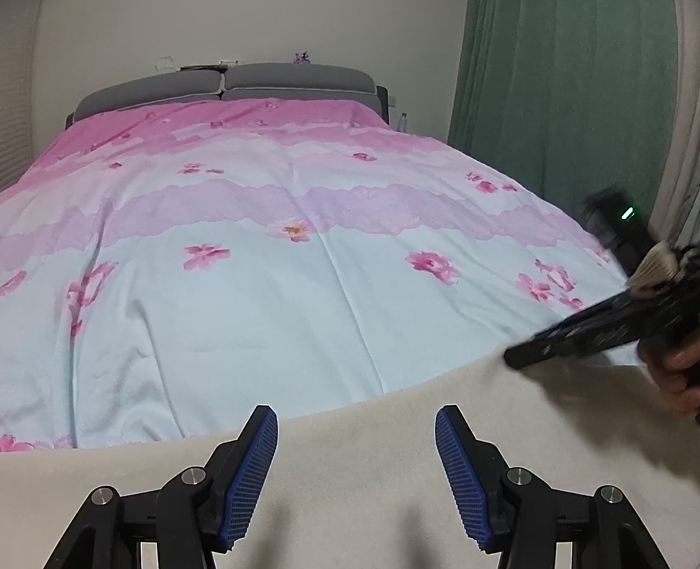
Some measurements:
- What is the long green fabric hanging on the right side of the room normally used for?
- Covering a window
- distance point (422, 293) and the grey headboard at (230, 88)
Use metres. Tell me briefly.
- Straight line: 1.74 m.
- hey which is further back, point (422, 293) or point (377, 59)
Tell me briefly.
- It's point (377, 59).
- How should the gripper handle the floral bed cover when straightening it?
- Grasp the fabric gently near an edge and pull it slowly to avoid snagging or creasing it.
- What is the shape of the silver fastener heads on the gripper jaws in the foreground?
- Round
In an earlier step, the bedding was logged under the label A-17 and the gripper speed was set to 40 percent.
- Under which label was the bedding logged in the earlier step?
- The bedding was logged under the label A-17.
